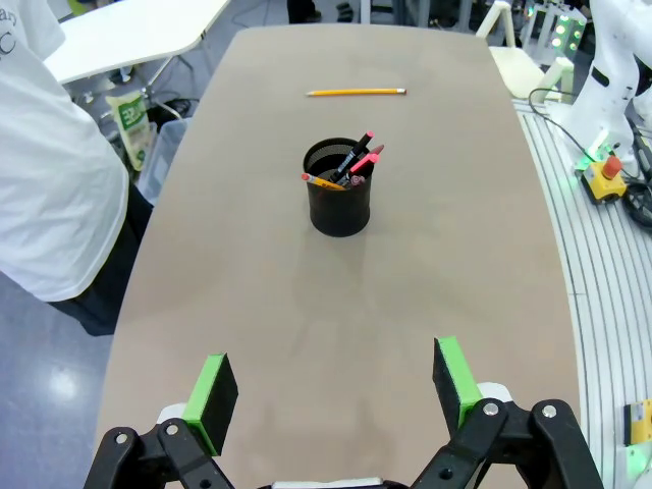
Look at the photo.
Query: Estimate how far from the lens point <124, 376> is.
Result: 40.4 centimetres
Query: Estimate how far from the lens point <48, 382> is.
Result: 130.2 centimetres
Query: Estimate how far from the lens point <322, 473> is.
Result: 34.9 centimetres
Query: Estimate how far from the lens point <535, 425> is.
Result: 8.5 centimetres
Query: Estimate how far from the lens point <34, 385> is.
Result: 129.2 centimetres
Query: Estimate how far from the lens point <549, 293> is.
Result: 43.0 centimetres
